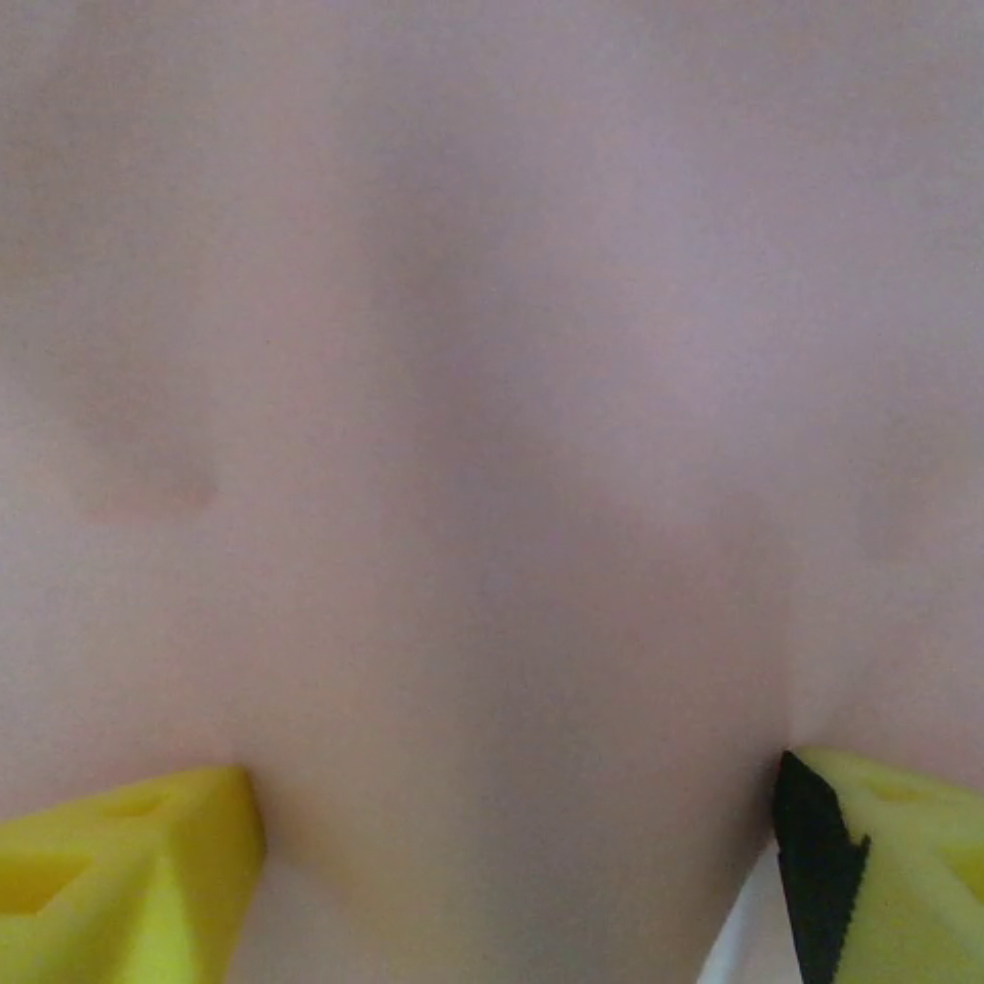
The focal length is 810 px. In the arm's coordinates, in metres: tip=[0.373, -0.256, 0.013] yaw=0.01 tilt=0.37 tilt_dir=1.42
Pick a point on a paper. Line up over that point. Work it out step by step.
Paper: at (513, 513)
Where the gripper would land: (513, 792)
Offset right in the picture ≈ 0.001 m
Offset up in the picture ≈ 0.032 m
Picture right, in the arm's axes = (cos(yaw), sin(yaw)) = (cos(0.01), sin(0.01)) = (1.000, 0.010)
Picture up, in the arm's axes = (-sin(yaw), cos(yaw)) = (-0.010, 1.000)
Move = offset right × picture right + offset up × picture up = 0.001 × (1.000, 0.010) + 0.032 × (-0.010, 1.000) = (0.001, 0.032) m
Goal = tip + move = (0.373, -0.256) + (0.001, 0.032) = (0.374, -0.224) m
Distance to move = √(0.001² + 0.032²) = 0.032 m
Lined up to begin with (within 0.02 m)? 0.032 ≥ 0.02, so no
